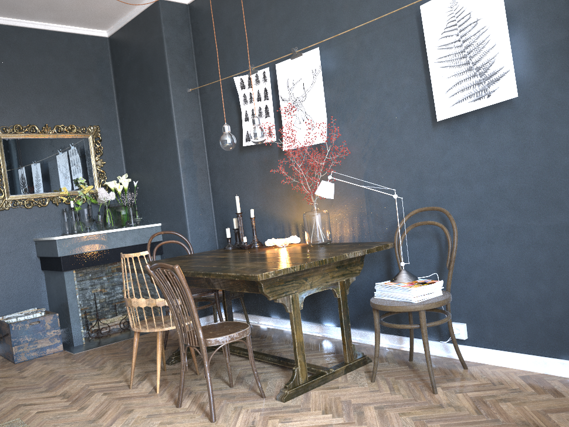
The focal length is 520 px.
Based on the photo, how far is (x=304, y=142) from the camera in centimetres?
373

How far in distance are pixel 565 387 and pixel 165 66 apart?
3912mm

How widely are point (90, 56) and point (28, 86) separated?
0.71m

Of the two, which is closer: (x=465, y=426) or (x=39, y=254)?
(x=465, y=426)

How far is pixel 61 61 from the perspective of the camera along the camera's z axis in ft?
16.9

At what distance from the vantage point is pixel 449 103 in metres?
2.88

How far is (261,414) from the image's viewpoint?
2.60 metres

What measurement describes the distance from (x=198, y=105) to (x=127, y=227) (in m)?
1.41

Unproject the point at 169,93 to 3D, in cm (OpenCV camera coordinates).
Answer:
(-103, -108, 469)

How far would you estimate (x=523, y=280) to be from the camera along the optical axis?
9.08ft

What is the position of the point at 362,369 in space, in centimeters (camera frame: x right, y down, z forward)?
(47, 93, 308)

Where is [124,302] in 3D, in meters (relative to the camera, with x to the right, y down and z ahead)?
(-1.66, 0.92, 5.36)

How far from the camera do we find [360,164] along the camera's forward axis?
11.6 feet

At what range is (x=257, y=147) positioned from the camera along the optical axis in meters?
4.32

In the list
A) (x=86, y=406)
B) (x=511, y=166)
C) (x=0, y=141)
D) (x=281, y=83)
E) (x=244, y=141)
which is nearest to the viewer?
(x=511, y=166)

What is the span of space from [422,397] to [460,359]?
0.45m

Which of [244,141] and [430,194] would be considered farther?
[244,141]

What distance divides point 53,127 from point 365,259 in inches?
132

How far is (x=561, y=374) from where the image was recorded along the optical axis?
263 centimetres

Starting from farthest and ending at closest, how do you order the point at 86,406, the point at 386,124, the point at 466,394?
the point at 386,124 > the point at 86,406 > the point at 466,394

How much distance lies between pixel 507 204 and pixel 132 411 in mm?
2332

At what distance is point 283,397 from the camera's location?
2731 mm

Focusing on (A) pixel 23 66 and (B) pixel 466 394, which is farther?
(A) pixel 23 66
